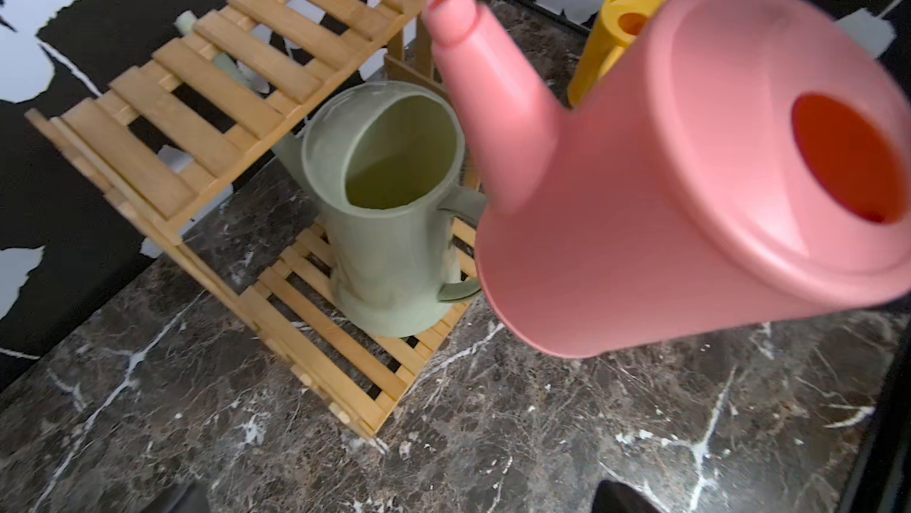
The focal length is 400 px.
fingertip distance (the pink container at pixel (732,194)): 10 cm
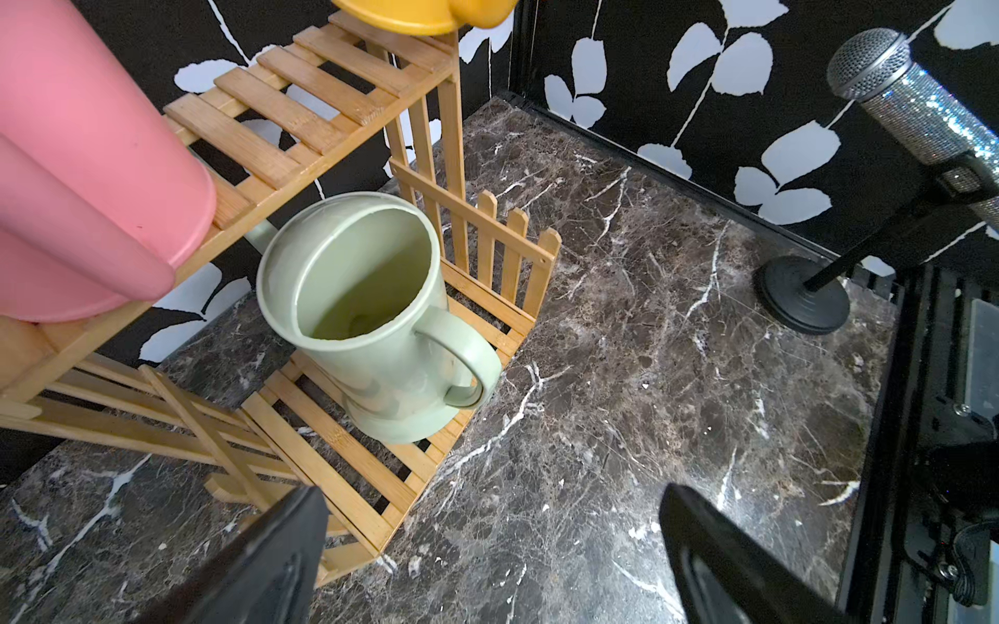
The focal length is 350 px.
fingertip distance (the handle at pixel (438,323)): 12 cm
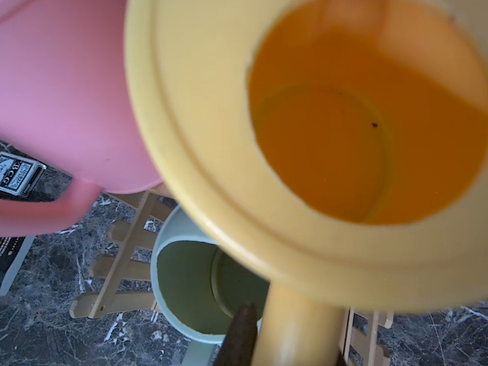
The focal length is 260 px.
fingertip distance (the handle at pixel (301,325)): 4 cm
